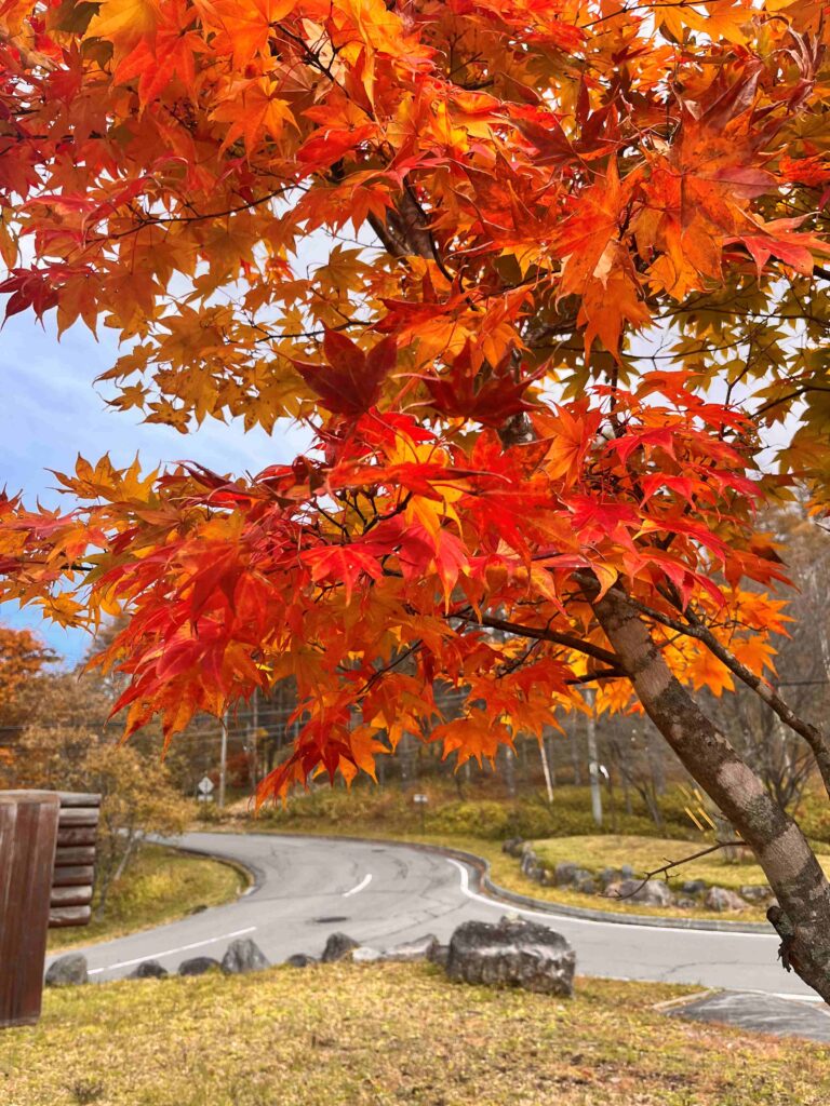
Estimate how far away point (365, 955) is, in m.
7.240
